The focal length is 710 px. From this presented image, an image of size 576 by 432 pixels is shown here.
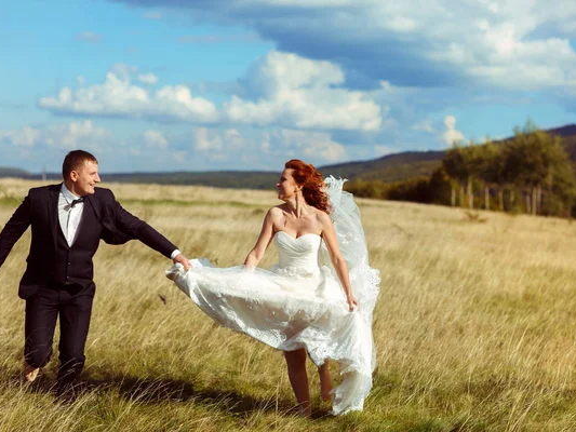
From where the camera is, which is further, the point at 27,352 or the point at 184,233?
the point at 184,233

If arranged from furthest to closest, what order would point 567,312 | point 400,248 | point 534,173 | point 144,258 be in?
1. point 534,173
2. point 400,248
3. point 144,258
4. point 567,312

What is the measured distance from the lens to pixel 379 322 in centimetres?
885

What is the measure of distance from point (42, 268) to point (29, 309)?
1.14 ft

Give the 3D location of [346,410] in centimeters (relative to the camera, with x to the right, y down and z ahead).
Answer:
(45, 150, 545)

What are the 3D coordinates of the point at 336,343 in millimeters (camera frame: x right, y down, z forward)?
(365, 962, 5315)

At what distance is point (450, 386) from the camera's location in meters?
6.62

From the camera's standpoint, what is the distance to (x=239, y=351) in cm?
748

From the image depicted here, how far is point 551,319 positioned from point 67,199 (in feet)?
23.8

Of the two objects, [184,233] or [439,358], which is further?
[184,233]

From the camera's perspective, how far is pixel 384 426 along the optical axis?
5.48 metres

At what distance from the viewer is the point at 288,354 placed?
5571mm

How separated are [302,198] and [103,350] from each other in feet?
9.83

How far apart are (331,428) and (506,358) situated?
2.95 m

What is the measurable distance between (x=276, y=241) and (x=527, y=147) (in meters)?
67.6

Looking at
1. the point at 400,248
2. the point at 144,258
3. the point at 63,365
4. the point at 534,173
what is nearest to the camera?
the point at 63,365

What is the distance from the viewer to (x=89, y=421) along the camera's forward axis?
201 inches

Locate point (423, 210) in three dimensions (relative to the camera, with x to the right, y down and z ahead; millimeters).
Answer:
(9418, -414, 49248)

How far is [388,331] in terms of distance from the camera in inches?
333

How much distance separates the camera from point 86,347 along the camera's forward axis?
23.7 feet

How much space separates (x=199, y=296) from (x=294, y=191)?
107cm

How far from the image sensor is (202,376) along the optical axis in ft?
21.6

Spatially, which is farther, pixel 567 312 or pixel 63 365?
pixel 567 312
